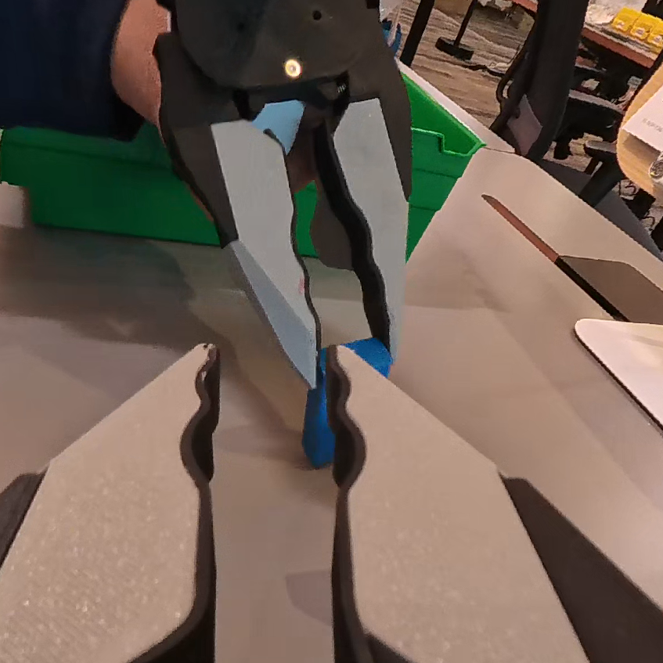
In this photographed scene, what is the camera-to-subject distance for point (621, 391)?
17.87 inches

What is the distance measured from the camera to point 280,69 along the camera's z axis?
0.783 ft

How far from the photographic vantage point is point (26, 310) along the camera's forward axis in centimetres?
31.3

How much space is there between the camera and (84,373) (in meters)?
0.29
